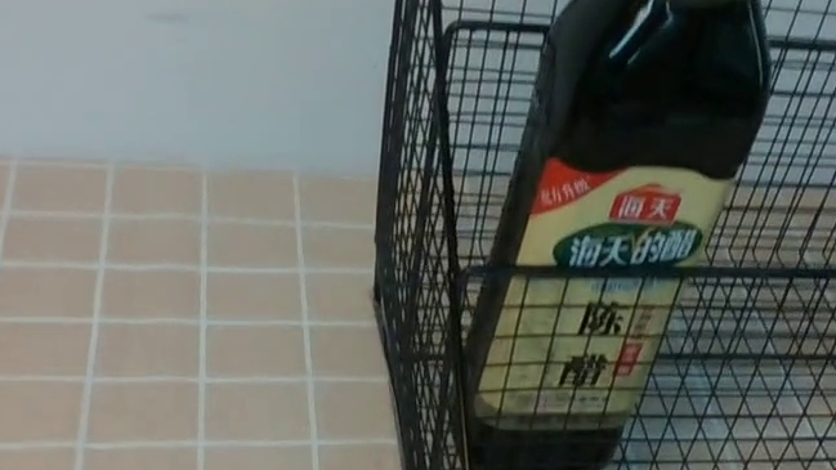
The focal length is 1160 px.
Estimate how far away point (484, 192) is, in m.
0.60
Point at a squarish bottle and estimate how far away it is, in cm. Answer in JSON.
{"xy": [653, 81], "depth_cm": 35.8}
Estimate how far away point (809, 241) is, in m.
0.66
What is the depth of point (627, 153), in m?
0.37
